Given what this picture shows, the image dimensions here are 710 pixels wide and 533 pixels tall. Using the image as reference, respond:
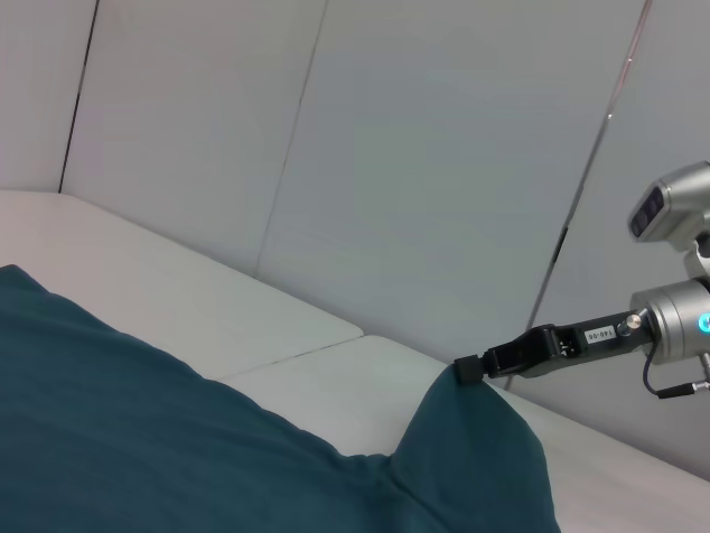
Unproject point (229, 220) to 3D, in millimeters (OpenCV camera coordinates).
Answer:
(-184, -68, 997)

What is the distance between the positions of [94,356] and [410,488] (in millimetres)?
279

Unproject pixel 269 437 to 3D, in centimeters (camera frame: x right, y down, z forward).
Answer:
(-6.5, 13.0, 51.7)

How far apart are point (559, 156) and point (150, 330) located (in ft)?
1.604

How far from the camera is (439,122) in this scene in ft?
2.786

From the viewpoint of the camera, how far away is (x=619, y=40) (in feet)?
2.470

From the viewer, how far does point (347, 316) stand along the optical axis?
92.2cm

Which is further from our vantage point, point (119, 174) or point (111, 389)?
point (119, 174)

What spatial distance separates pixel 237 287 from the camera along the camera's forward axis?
2.957ft

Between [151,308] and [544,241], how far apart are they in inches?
17.80

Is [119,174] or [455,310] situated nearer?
[455,310]

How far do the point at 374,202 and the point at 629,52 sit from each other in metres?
0.341

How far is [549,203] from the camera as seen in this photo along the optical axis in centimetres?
79.9

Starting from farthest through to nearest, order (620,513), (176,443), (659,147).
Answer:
(659,147) > (620,513) > (176,443)

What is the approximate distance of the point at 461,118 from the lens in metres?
0.836

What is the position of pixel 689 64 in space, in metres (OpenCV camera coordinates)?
(0.349, -0.211, 0.725)

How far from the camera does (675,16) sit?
72.7 centimetres

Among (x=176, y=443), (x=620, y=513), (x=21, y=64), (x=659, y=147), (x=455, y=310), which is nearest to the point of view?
(x=176, y=443)

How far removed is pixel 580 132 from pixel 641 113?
0.064 meters

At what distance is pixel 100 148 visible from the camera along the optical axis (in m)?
1.083

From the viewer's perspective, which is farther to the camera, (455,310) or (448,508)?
(455,310)

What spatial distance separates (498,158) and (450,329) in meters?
0.219

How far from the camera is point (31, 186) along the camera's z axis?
3.508 feet
